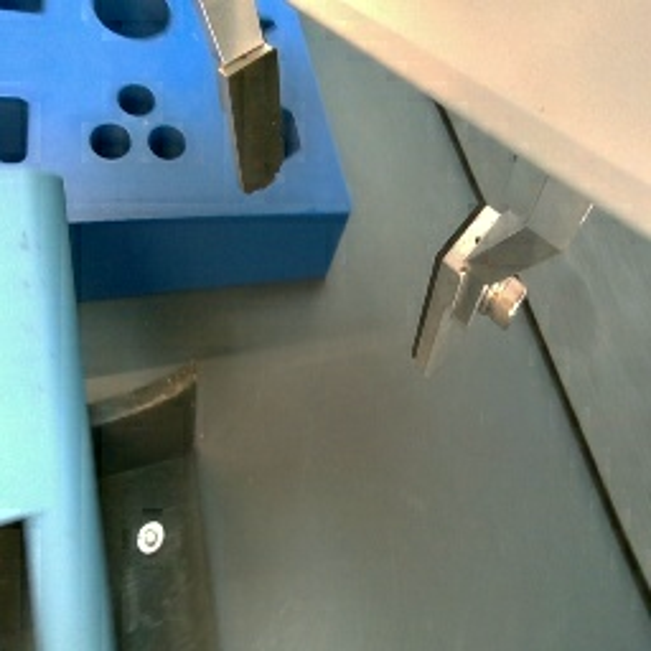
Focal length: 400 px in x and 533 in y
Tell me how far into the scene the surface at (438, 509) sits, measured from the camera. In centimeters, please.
22.5 centimeters
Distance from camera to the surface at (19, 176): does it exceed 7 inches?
no
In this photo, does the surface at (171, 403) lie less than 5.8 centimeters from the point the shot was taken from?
no
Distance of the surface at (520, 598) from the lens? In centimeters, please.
21.9 centimeters
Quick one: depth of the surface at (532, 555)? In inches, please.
9.1 inches
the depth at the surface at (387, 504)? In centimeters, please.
21.7 centimeters
